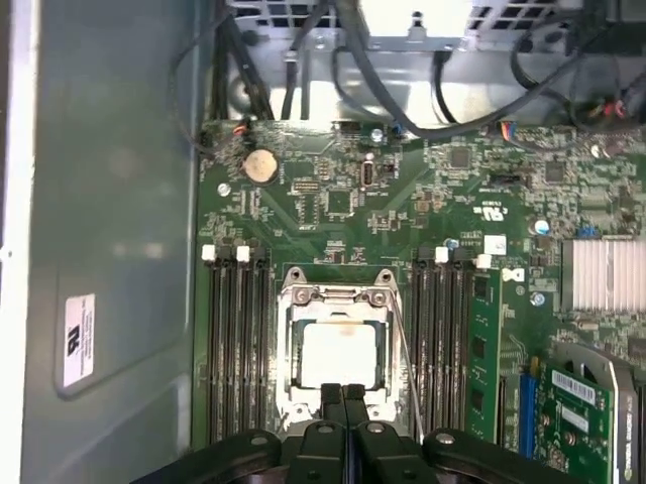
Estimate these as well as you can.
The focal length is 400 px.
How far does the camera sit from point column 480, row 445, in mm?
Looks like 103 mm.
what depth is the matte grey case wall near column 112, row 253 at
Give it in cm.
Roughly 16.1 cm.
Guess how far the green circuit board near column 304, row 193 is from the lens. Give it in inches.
The camera is 9.8 in from the green circuit board near column 304, row 193.
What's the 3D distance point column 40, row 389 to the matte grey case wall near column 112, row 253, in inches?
Somewhere around 2.2 in.
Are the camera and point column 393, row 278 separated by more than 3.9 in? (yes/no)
Yes
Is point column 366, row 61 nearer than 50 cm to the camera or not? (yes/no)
Yes
